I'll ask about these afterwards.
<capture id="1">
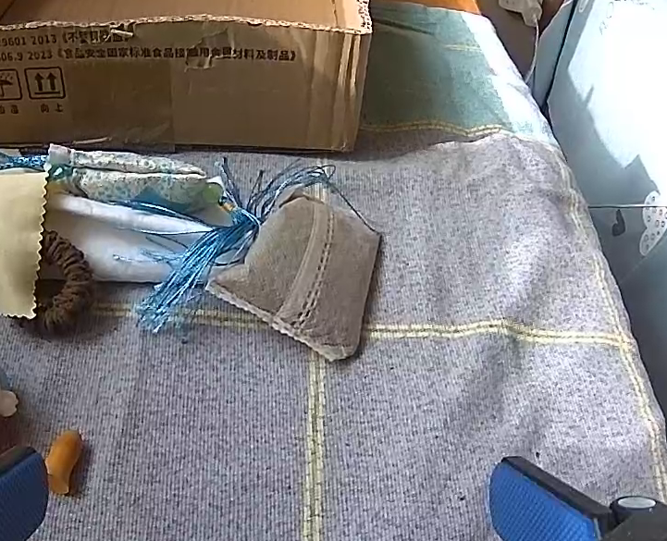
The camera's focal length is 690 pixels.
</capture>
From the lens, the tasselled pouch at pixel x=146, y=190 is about 28.7 centimeters away.
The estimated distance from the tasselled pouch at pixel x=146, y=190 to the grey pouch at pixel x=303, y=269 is 7.6 centimeters.
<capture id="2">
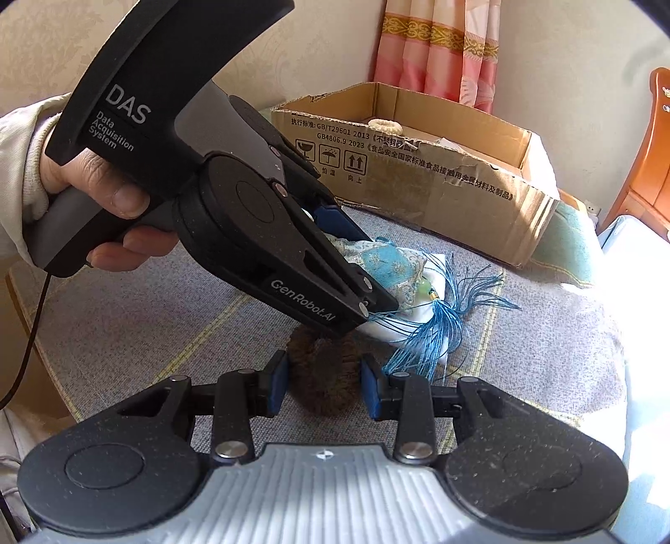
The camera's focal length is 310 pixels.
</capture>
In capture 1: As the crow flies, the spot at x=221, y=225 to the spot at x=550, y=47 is 107.8 centimeters.
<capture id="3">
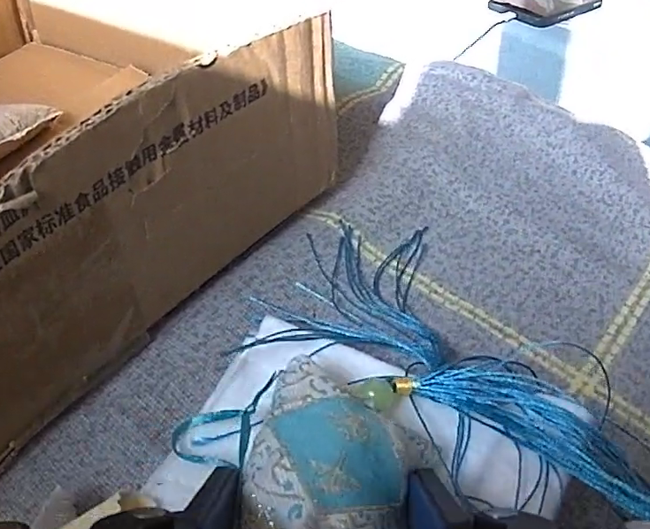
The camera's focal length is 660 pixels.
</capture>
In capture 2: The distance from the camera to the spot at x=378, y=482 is 5.2 centimeters.
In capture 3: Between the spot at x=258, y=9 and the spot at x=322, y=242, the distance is 8.7 centimeters.
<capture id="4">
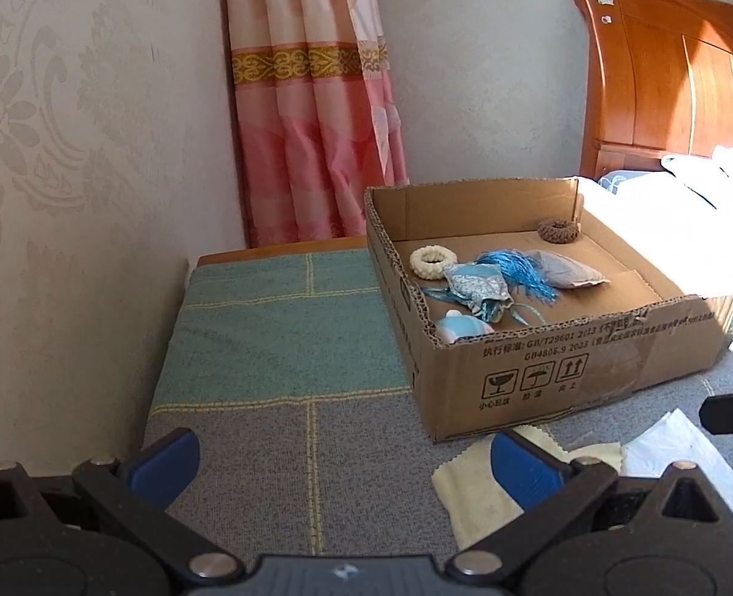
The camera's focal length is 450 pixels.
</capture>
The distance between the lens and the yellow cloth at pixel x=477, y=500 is 21.0 centimeters.
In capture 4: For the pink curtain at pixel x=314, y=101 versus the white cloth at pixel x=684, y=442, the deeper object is the pink curtain.
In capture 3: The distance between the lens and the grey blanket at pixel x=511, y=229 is 24.0 centimeters.
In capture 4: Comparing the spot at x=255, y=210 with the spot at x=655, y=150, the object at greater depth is the spot at x=655, y=150.
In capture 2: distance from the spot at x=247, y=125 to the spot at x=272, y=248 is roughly 7.0 centimeters
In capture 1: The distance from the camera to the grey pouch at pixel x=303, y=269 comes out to 28.0 centimeters.
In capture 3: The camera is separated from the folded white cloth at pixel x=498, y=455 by 14.6 centimeters.
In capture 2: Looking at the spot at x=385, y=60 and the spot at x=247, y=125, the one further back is the spot at x=385, y=60.
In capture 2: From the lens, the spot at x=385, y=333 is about 17.2 centimeters away.
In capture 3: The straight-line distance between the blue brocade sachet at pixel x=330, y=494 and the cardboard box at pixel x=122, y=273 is 8.9 centimeters.
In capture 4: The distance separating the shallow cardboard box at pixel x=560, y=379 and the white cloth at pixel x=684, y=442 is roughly 10.6 centimeters.
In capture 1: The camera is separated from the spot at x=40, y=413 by 24.1 centimeters.
